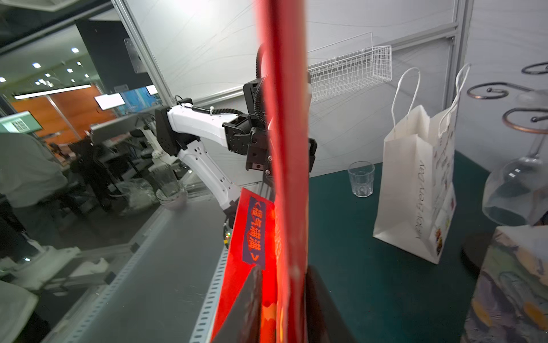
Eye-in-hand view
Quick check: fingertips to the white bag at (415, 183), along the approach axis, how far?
282mm or so.
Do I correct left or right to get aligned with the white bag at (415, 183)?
Looks like right.
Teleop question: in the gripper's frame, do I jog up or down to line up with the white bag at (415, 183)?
Go down.
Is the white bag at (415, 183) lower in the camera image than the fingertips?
No.
